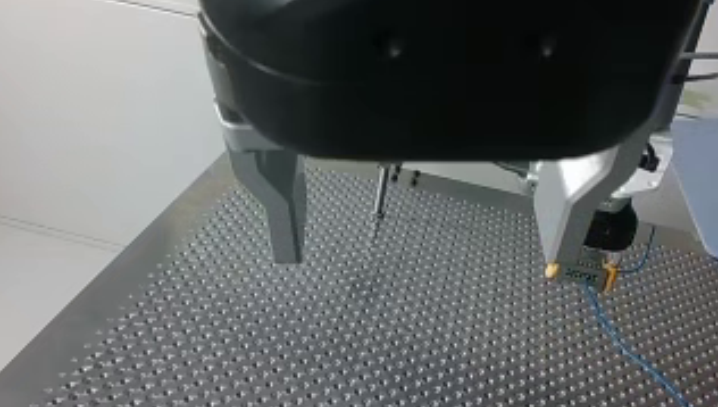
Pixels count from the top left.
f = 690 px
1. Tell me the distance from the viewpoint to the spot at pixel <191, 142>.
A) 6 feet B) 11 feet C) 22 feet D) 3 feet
A
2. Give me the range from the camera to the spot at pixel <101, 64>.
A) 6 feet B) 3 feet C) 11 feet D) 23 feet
A
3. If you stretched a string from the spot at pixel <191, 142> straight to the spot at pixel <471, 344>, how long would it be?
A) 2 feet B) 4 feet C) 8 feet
B
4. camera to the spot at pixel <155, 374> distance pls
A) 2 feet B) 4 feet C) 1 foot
A
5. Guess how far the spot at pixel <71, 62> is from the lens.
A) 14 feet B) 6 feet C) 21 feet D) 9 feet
B
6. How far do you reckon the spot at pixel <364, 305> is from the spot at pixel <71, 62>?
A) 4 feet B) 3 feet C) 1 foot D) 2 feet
A
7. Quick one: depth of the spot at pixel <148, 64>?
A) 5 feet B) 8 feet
A
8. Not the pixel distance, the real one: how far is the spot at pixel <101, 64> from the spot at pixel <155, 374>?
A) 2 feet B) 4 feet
B
